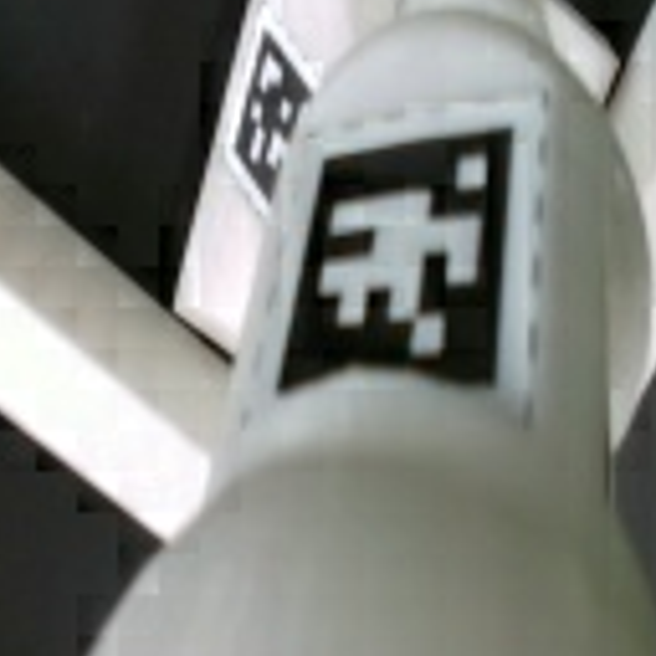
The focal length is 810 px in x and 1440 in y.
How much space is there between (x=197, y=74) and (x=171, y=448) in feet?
0.18

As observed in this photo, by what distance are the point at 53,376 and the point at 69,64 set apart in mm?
47

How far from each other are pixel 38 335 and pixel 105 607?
0.08 meters

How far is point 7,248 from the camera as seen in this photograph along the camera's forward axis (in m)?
0.21

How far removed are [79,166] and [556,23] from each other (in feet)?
0.42

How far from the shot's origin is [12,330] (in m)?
0.20

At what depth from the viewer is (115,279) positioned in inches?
8.73

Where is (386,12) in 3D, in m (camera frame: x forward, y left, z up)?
(0.193, -0.014, 0.042)

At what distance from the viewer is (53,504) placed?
0.817ft

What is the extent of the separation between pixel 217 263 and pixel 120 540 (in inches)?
2.68

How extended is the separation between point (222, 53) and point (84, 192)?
45 millimetres

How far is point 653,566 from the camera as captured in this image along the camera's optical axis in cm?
25.8

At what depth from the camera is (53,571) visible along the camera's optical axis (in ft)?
0.84

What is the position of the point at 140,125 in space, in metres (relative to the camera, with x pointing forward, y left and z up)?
(0.218, 0.051, 0.031)

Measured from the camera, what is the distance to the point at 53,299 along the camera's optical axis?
8.15 inches

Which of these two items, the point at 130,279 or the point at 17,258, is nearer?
the point at 17,258

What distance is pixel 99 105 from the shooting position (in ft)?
0.71

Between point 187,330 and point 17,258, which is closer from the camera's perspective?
point 17,258

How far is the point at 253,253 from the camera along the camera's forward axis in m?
0.21

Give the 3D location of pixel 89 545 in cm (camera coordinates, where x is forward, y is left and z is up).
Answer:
(25.3, 7.6, -3.9)
